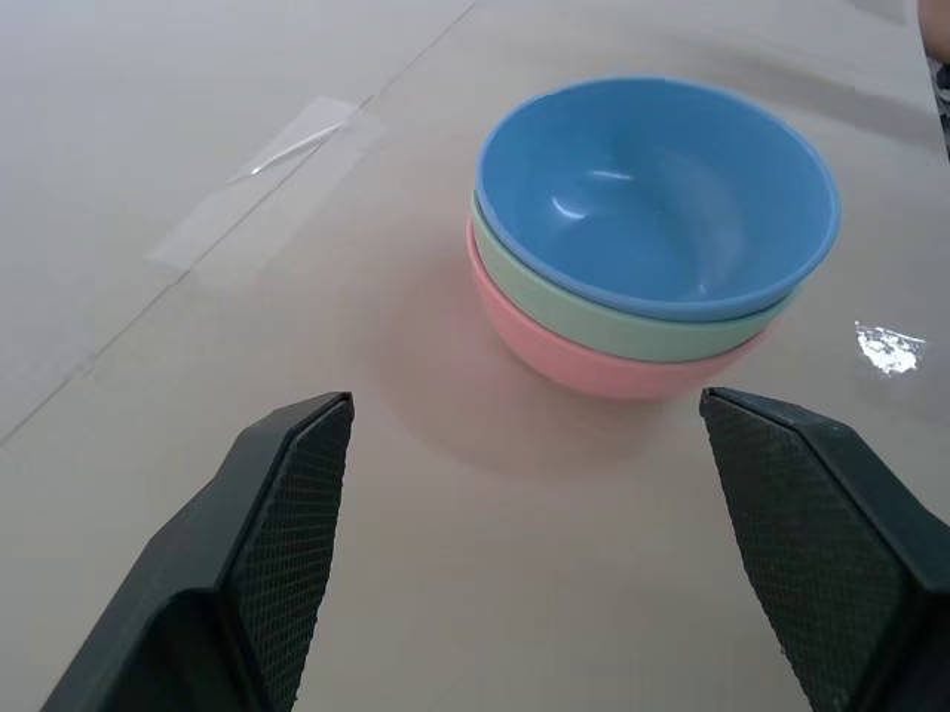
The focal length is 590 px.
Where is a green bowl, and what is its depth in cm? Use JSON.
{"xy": [591, 325], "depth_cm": 19.3}
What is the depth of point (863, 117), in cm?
41.5
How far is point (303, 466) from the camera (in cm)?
7.6
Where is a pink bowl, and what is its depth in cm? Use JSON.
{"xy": [591, 371], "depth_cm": 21.0}
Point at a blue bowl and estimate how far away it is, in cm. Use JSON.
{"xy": [658, 196], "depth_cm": 28.0}
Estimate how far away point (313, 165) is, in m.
0.34
